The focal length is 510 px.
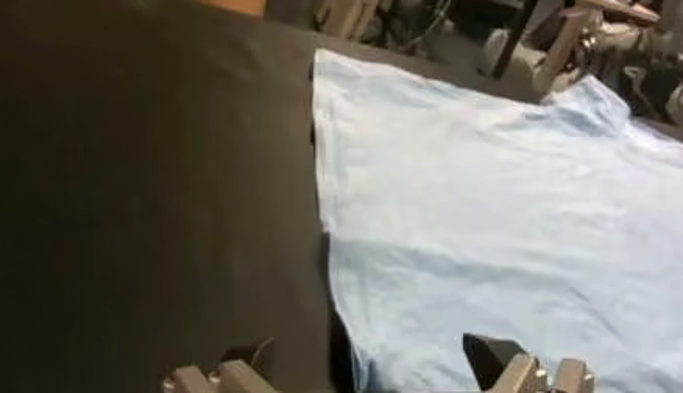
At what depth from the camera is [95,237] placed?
1.000 feet

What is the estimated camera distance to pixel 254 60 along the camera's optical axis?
1.833ft

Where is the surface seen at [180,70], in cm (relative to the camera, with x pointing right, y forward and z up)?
(-15.2, 49.5, 11.8)

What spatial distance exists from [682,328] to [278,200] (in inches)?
12.51

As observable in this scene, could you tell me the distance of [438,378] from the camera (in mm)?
278

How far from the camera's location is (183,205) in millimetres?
347

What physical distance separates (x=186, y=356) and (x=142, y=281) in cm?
5.6

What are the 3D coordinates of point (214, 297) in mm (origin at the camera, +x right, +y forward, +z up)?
(-72, 291, -58)

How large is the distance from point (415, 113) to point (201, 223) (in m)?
0.295

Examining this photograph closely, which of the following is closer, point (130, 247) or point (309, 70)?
point (130, 247)

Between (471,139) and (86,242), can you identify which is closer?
(86,242)

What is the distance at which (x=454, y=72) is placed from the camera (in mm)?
696

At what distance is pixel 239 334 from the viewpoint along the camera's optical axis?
275mm

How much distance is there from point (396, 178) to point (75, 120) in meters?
0.254

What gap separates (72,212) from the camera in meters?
0.315

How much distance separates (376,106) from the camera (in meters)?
0.536

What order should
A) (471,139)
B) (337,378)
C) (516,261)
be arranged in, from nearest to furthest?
(337,378) → (516,261) → (471,139)

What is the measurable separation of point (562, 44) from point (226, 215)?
182.8 cm

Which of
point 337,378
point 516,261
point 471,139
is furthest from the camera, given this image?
point 471,139

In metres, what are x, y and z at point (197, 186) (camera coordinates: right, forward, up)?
(-0.102, 0.366, 0.007)

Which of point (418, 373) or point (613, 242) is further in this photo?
point (613, 242)

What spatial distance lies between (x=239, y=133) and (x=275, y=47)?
0.201 meters

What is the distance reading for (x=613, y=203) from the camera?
507 mm
